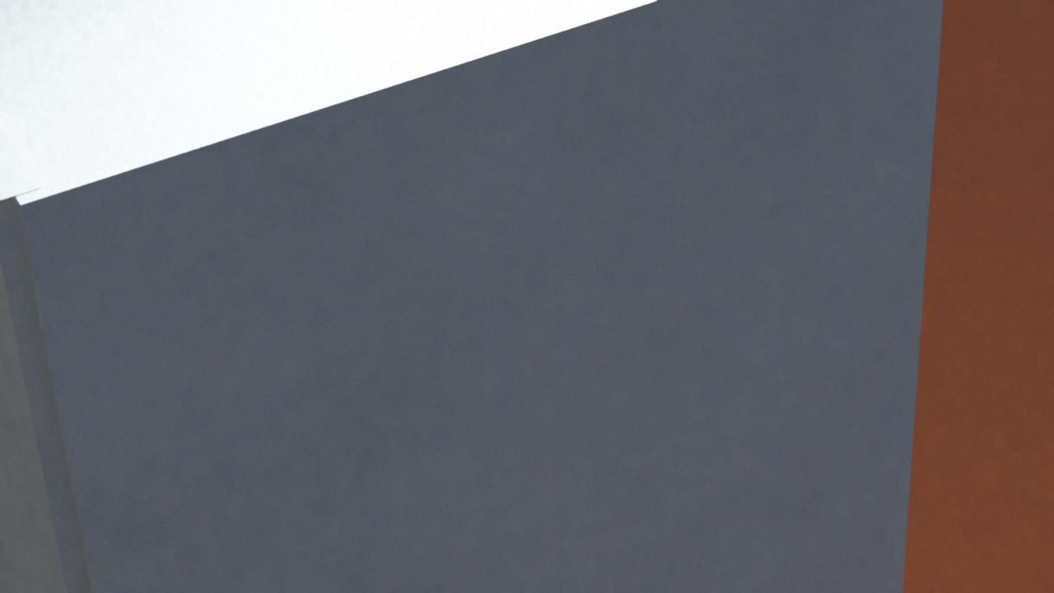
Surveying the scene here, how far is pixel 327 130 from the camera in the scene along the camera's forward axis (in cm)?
73.1

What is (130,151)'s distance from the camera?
715 mm

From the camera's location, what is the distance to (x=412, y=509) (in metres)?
0.827

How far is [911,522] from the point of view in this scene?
2639mm

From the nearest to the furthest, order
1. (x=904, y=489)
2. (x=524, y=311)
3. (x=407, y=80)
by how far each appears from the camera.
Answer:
(x=407, y=80), (x=524, y=311), (x=904, y=489)

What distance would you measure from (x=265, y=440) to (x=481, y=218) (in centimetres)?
8.3

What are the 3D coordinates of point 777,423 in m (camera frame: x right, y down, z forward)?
(0.075, 0.038, 0.878)

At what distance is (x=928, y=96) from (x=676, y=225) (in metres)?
0.084

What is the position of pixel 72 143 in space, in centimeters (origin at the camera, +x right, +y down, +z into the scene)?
(-11.1, -3.7, 71.9)

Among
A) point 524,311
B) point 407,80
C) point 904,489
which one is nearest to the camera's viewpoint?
point 407,80

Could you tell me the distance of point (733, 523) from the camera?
896 millimetres

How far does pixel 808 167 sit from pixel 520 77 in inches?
4.22

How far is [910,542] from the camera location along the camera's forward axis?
103.16 inches

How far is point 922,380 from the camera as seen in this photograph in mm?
2781

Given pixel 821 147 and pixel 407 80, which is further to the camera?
pixel 821 147

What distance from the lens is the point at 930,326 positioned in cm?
283.8

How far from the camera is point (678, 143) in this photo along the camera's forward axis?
2.590 feet

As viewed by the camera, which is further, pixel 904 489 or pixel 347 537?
pixel 904 489

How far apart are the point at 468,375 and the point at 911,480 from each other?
1.915 meters

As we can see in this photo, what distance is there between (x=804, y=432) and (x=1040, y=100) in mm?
2278

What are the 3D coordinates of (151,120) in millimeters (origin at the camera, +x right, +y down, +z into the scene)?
(-93, -43, 724)
